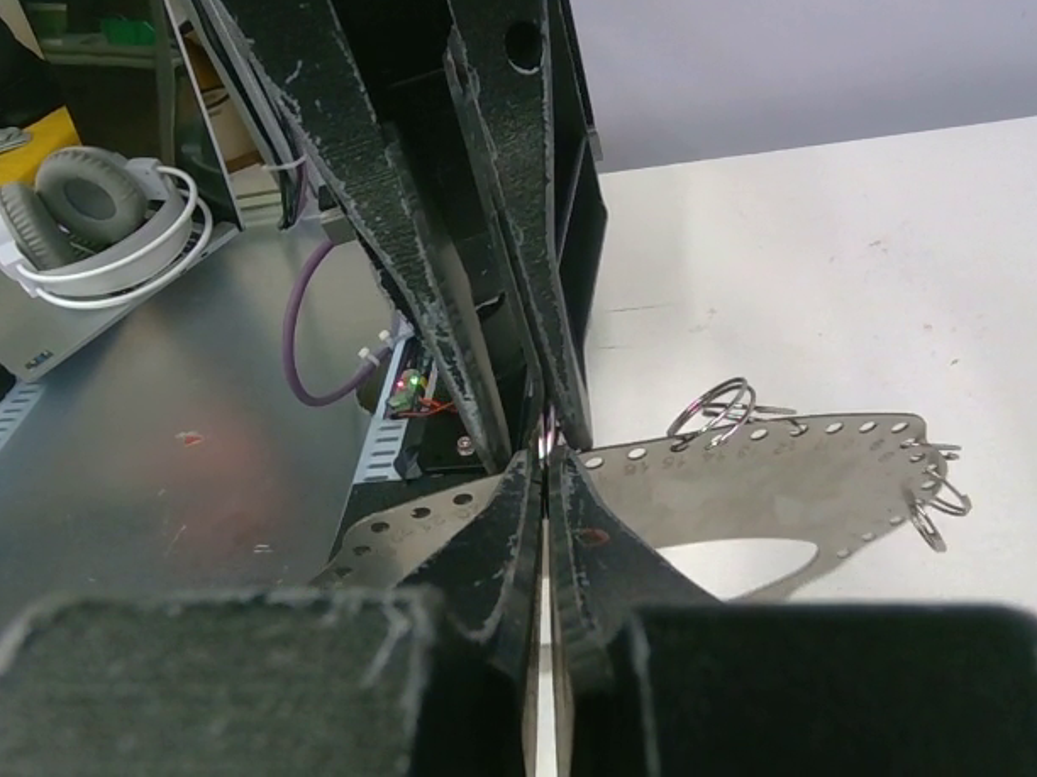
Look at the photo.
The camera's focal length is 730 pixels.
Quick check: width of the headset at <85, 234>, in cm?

18.9 centimetres

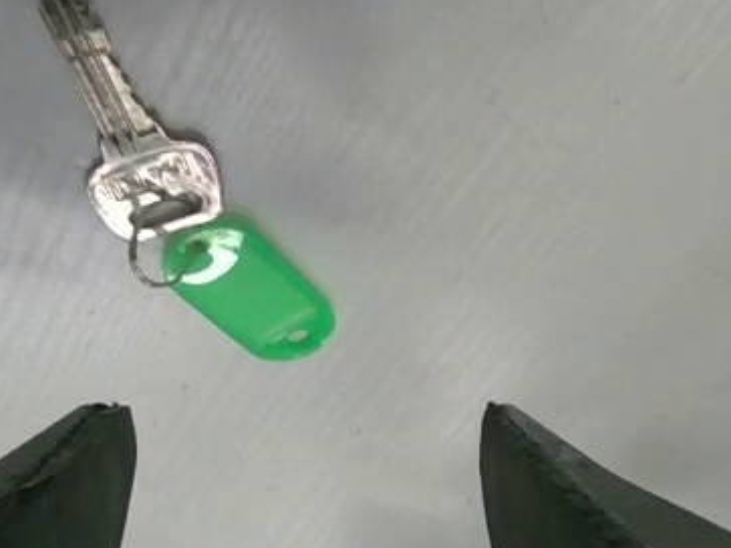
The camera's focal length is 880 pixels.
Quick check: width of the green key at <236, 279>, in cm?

2.2 centimetres

